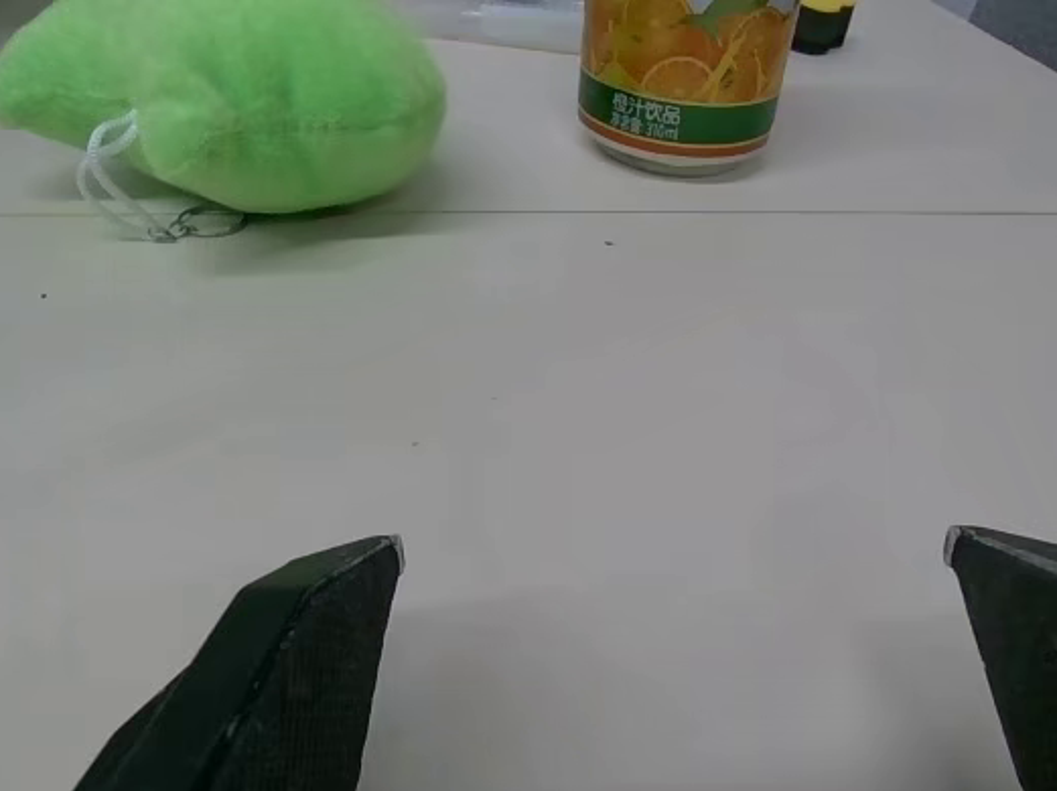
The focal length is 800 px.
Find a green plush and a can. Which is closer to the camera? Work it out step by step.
Green plush: pixel (276, 106), depth ≈ 19.1 cm
Can: pixel (678, 86), depth ≈ 25.4 cm
Comparison: 19.1 < 25.4
Closer to the camera: green plush
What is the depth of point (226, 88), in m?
0.19
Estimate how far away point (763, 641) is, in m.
0.13
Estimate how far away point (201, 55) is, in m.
0.18
